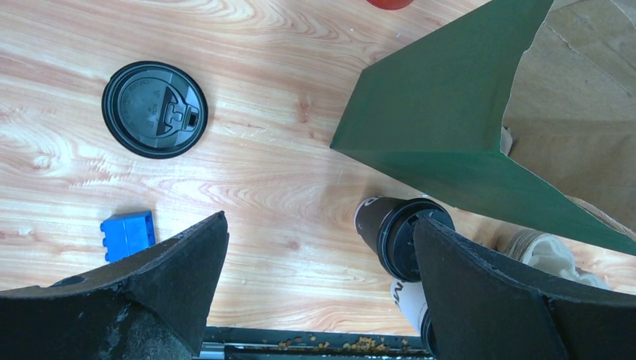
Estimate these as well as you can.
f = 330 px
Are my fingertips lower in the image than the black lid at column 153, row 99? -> yes
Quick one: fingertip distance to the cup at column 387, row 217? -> 7.6 inches
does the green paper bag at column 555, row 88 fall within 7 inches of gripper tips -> no
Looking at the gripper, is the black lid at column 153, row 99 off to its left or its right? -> left
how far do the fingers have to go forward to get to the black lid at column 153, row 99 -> 7.1 inches
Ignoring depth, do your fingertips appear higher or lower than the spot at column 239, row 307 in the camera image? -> higher
